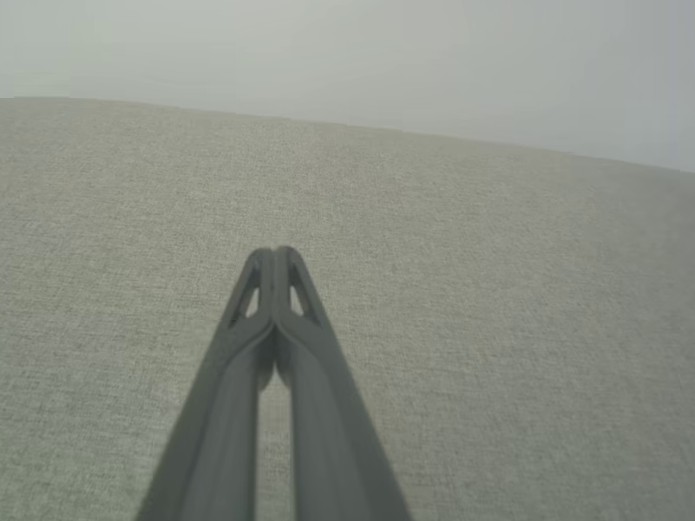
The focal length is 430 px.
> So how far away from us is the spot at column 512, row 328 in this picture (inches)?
around 9.8 inches
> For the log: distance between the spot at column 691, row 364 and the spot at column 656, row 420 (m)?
around 0.053 metres
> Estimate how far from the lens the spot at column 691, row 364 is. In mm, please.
around 255 millimetres
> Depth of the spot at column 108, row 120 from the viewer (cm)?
around 37.0 centimetres
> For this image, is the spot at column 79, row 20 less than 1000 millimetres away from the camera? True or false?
true
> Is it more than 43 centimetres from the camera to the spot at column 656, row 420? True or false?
false
